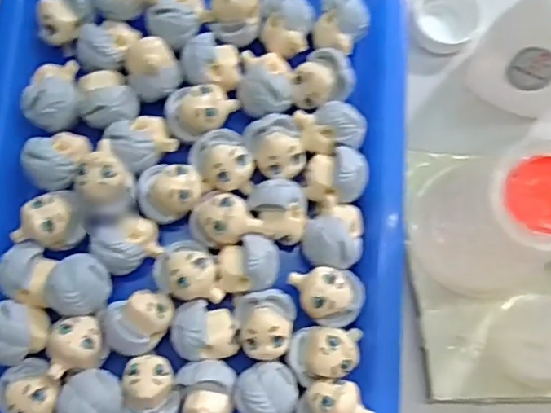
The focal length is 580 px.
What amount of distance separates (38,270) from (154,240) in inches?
1.86

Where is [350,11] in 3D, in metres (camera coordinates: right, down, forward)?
(0.032, -0.083, 0.256)

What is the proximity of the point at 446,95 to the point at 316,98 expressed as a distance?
6.9cm

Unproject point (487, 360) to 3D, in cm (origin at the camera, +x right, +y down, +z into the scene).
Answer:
(8.6, 6.4, 23.9)

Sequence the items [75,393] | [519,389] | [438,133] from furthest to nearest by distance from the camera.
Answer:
[438,133] → [519,389] → [75,393]

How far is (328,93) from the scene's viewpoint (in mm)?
252

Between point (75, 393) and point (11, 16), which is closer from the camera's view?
point (75, 393)

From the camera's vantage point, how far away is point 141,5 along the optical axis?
0.824ft

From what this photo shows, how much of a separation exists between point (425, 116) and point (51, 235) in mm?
175

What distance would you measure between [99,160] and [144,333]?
69 millimetres

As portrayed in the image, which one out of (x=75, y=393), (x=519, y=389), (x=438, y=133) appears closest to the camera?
(x=75, y=393)

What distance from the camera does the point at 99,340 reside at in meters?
0.219

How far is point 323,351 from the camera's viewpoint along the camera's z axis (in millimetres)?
218

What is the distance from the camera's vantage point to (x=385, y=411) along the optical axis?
21.8cm

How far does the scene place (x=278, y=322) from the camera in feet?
0.724

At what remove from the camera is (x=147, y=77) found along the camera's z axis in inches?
9.65

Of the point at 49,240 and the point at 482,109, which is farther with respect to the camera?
the point at 482,109

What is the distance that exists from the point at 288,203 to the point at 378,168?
42 millimetres

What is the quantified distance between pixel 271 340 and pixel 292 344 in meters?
0.012

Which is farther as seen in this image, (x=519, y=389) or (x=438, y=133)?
(x=438, y=133)

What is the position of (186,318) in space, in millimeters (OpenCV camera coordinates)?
(-35, 44, 224)

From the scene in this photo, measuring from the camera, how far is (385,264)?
0.232m

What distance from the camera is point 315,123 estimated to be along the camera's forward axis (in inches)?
9.71
